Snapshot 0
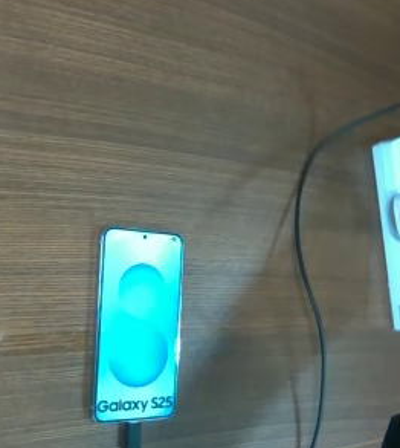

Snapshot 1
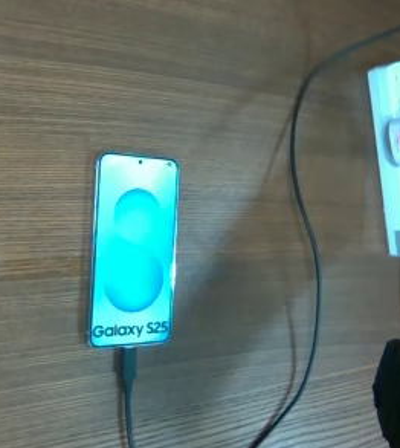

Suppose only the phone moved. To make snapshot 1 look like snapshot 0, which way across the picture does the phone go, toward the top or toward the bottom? Toward the bottom
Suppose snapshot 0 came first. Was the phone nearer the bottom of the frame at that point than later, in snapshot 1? Yes
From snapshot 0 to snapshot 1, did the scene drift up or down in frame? Up
